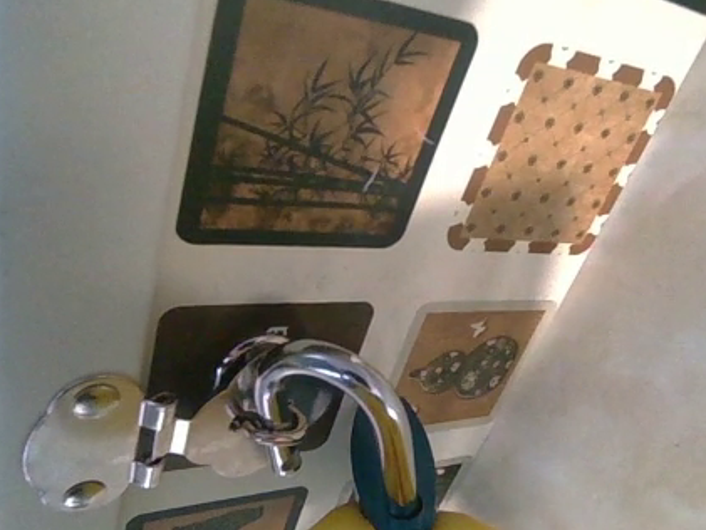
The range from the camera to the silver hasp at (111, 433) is 79 mm.
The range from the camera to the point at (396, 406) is 85 mm.
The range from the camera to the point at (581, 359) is 106 mm.
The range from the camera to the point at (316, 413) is 97 mm.
